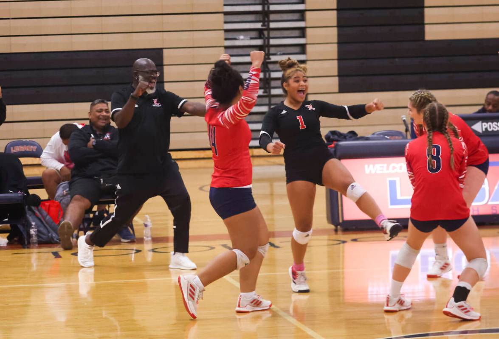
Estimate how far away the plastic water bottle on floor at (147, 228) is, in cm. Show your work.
Opposite edges: (147, 215), (147, 241)
Physical size ≈ 28.0 cm
Size in pixels = 241 − 215 = 26 px
Focal length ≈ 1380 px
Depth = focal length × physical size / size in pixels = 1380 × 28.0 / 26 = 1486.2 cm
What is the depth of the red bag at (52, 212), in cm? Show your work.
Opposite edges: (41, 201), (60, 221)
Physical size ≈ 29.6 cm
Size in pixels = √((60 − 41)² + (221 − 201)²) = 28 px
Depth = focal length × physical size / size in pixels = 1380 × 29.6 / 28 = 1458.9 cm
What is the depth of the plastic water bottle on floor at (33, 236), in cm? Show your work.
Opposite edges: (32, 222), (34, 247)
Physical size ≈ 26.3 cm
Size in pixels = √((34 − 32)² + (247 − 222)²) = 25 px
Depth = focal length × physical size / size in pixels = 1380 × 26.3 / 25 = 1451.8 cm
